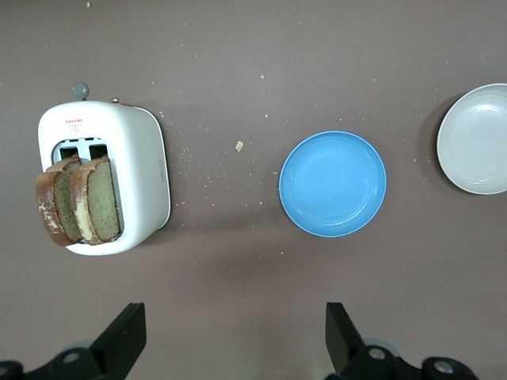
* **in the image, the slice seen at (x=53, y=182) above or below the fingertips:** Above.
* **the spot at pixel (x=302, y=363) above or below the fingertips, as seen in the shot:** Below.
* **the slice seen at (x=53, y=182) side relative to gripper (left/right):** Left.
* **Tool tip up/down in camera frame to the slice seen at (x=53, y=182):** Up.
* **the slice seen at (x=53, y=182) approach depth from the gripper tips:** 20.4 cm.
